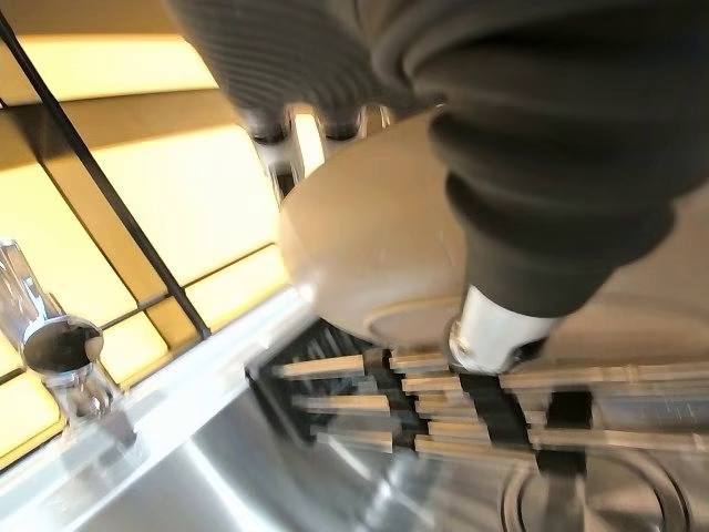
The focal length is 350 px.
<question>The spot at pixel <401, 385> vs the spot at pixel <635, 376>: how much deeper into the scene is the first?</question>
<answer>Approx. 6.7 cm.</answer>
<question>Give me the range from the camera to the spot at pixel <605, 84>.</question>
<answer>Approx. 4.3 cm.</answer>
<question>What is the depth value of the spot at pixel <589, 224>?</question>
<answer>Approx. 5.6 cm.</answer>
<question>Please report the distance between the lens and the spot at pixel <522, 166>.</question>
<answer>Approx. 5.3 cm.</answer>
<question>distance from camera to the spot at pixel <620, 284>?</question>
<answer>Approx. 9.7 cm.</answer>
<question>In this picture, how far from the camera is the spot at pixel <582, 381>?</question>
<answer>Approx. 15.4 cm.</answer>
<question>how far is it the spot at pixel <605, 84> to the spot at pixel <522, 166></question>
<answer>Approx. 1.3 cm.</answer>
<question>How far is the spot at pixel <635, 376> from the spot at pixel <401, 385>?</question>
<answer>Approx. 11.2 cm.</answer>
